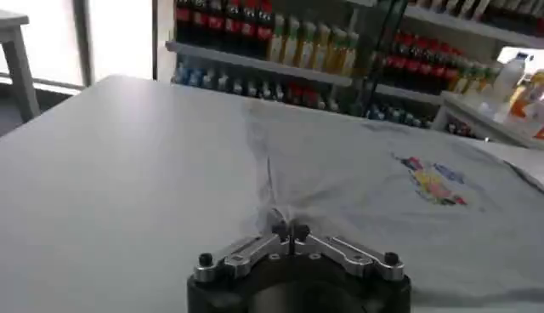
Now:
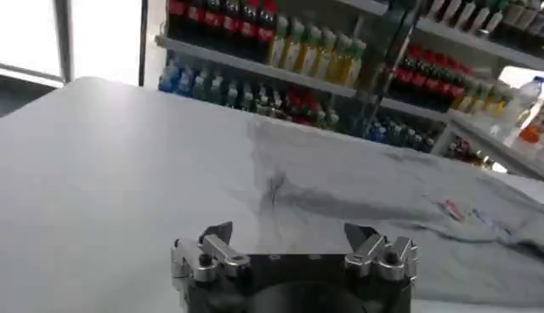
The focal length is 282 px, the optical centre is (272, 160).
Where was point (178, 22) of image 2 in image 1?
[185, 27]
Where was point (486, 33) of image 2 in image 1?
[476, 17]
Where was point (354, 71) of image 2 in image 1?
[350, 62]
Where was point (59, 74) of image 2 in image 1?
[81, 83]
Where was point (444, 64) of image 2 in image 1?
[437, 49]
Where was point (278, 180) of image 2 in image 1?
[265, 143]
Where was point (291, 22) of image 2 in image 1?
[288, 20]
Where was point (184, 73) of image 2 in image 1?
[192, 74]
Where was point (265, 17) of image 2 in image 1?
[263, 17]
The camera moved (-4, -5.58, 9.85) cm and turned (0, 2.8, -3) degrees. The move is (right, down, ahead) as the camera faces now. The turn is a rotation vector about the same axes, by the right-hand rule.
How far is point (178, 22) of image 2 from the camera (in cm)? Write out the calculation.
In image 1: (185, 27)
Lens distortion: small
Without the rotation = (185, 27) rotated by (0, -2.8, 3) degrees = (177, 20)
Parallax in y = 20 - 22 = -2 px, too small to triangulate
Depth ≈ 111.6 cm
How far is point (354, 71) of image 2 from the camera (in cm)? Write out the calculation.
In image 1: (350, 62)
Lens distortion: small
Without the rotation = (350, 62) rotated by (0, -2.8, 3) degrees = (340, 67)
Parallax in x = 340 - 354 = -14 px
Pixels from centre = 340 - 272 = 68 px
Depth = (focal length * move right - pixels from centre * move ahead) / parallax = (282 * (-4) - 68 * 9.85) / (-14) = (-1128 - 669.8) / (-14) = -1797.8 / (-14) = 128.4 cm
